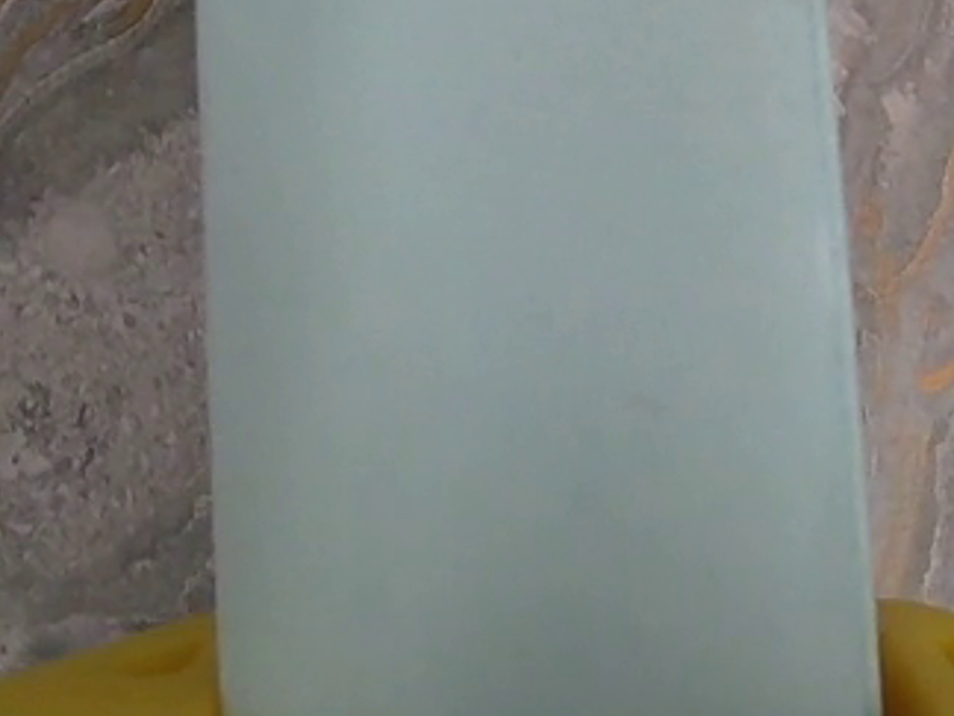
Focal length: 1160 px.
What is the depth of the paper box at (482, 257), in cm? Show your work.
Physical size ≈ 4.0 cm
Edges: (208, 271), (847, 239)
Size in the image = sqrt((847 - 208)^2 + (271 - 239)^2) = 640 px
Depth = focal length * physical size / size in the image = 1160 * 4.0 / 640 = 7.2 cm
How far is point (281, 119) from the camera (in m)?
0.074
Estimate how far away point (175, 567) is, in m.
0.177
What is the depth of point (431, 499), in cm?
7.1
